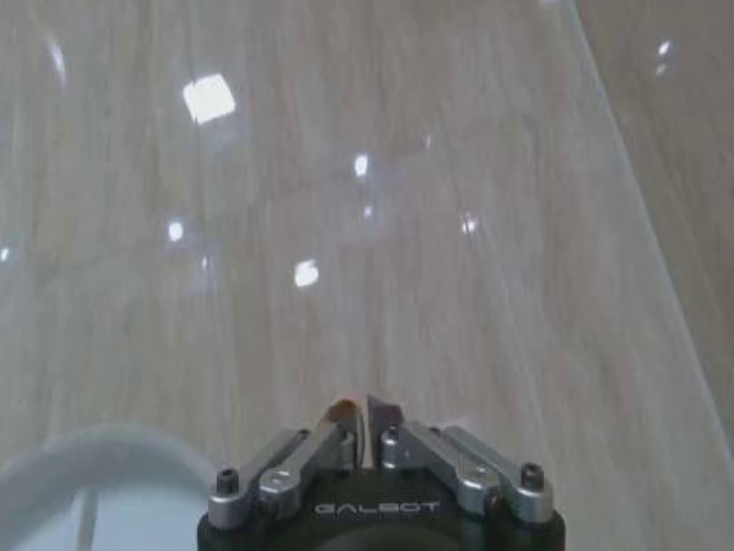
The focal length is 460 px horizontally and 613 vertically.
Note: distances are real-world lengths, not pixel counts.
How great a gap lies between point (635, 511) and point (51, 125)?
32.38 inches

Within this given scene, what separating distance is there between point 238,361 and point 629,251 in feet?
1.509

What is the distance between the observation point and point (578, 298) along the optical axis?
519 mm

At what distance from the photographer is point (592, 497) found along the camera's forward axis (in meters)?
0.473

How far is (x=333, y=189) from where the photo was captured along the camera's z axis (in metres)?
0.571

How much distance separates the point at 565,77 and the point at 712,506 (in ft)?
1.282

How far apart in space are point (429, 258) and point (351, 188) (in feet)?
0.390

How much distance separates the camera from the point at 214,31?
643mm

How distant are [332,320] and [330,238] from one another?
79 millimetres

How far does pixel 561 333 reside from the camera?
51.3cm

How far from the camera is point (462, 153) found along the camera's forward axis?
56.7cm

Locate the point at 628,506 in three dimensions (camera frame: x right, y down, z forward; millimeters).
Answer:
(267, 177, 471)

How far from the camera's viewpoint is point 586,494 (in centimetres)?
47.4

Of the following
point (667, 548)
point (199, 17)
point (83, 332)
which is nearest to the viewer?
point (667, 548)

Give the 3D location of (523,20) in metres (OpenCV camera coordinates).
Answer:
(0.205, -0.252, 0.605)

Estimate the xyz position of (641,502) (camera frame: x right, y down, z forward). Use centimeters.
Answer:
(27.9, 17.4, 47.1)

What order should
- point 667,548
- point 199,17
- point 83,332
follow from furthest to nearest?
point 199,17 → point 83,332 → point 667,548

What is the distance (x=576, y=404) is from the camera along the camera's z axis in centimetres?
49.6

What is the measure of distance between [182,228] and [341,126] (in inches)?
8.99

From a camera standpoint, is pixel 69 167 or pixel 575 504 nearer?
pixel 575 504

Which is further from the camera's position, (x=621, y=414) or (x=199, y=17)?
(x=199, y=17)

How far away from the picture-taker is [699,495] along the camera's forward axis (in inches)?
18.44
